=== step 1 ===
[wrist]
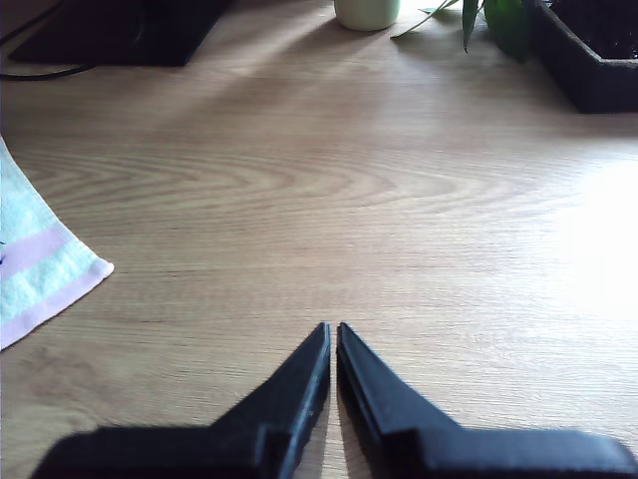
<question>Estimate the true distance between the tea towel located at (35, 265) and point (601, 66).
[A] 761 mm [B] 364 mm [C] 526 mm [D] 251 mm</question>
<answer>B</answer>
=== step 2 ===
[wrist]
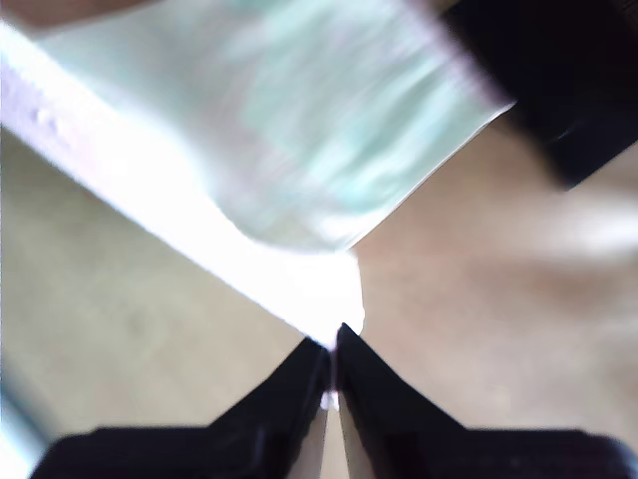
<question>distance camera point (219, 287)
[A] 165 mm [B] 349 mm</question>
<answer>B</answer>
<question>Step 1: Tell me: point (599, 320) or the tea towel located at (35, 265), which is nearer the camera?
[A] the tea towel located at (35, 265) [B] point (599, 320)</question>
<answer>B</answer>
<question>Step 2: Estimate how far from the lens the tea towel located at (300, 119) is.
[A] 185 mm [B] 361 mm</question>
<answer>B</answer>
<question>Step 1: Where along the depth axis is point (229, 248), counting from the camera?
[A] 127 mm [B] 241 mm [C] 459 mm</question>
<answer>B</answer>
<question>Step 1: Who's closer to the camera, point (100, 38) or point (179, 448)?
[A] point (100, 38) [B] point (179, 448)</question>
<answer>B</answer>
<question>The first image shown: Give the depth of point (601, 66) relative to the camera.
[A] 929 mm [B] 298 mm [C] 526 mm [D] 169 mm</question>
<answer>B</answer>
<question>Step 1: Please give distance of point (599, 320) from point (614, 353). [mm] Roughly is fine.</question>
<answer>16 mm.</answer>
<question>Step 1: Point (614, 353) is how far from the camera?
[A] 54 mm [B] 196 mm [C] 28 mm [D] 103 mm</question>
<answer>B</answer>
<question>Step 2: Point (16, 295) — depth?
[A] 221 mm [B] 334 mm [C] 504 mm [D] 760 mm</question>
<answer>B</answer>
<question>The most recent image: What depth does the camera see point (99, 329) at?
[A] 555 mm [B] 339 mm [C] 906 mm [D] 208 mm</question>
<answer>B</answer>
